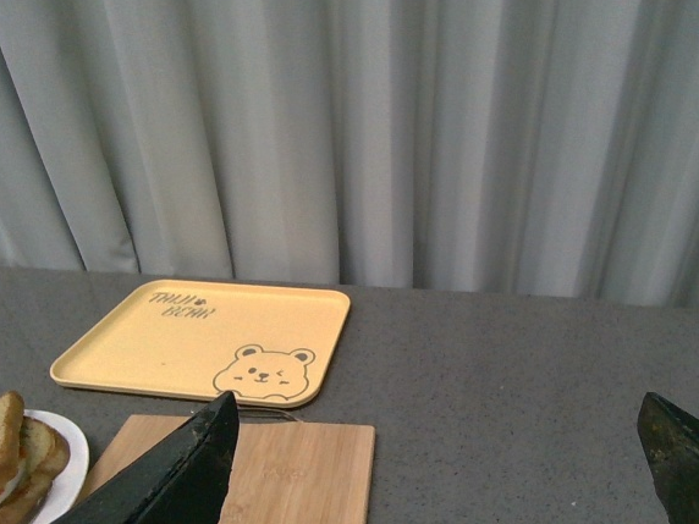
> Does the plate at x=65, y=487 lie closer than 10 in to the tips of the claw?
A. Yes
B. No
B
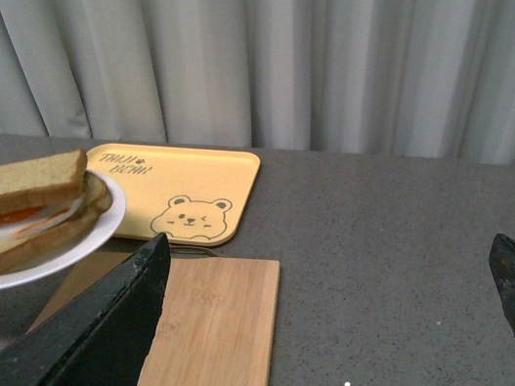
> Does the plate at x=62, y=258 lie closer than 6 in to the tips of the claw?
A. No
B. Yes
A
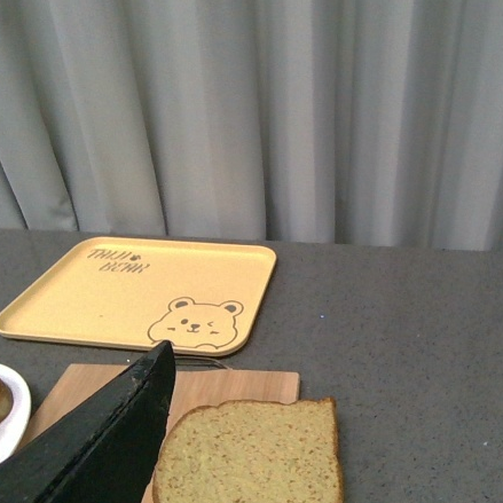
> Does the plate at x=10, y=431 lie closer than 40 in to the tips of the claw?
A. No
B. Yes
B
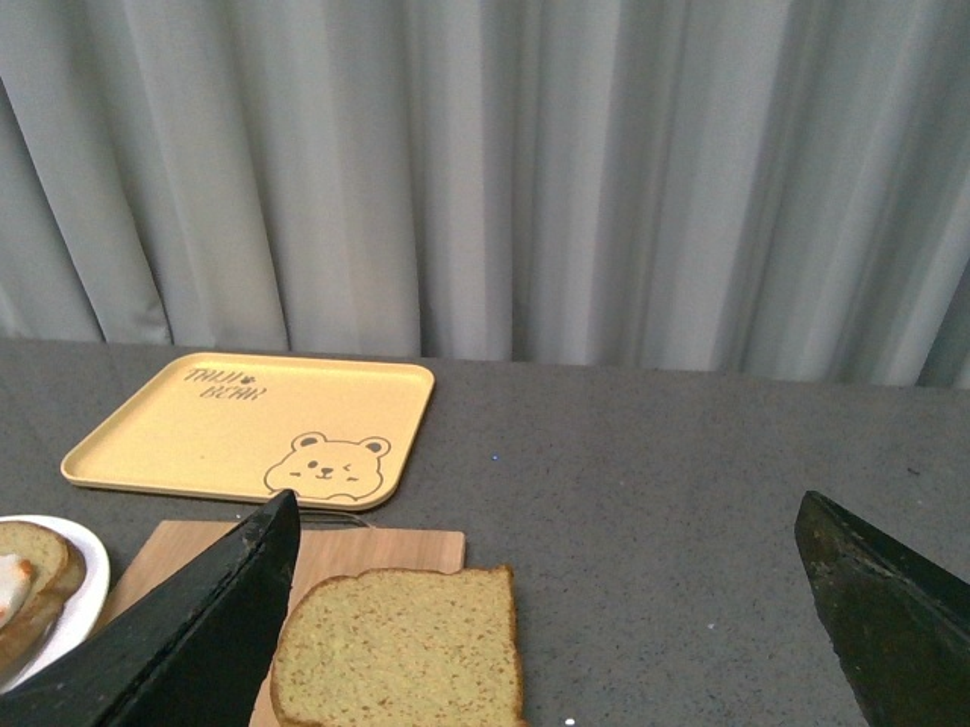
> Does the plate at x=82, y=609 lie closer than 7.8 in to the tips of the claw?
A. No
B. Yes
A
